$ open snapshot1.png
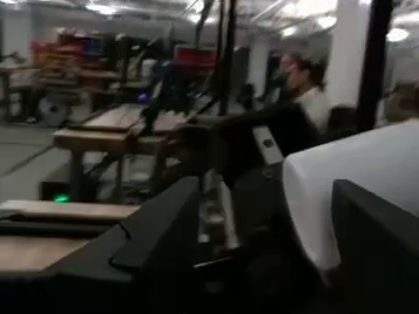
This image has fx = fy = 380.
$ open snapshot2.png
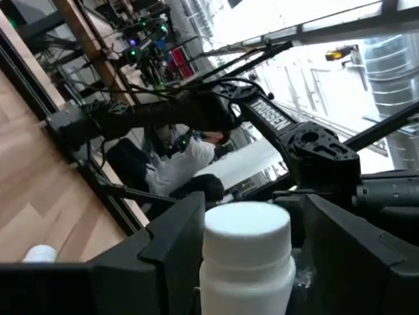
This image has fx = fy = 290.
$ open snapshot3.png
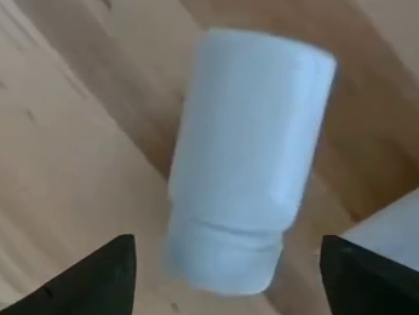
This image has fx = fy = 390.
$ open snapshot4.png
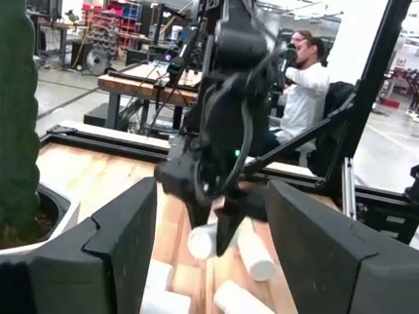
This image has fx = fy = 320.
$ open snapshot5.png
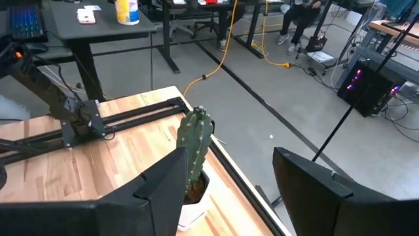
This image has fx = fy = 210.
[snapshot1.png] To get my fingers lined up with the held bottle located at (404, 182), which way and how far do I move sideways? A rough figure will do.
5 centimeters right.

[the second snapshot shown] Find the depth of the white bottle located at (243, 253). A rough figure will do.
10 centimeters.

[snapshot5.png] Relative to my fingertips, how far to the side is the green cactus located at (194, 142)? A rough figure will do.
4 centimeters left.

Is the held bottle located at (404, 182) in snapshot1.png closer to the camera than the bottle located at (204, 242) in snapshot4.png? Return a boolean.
True

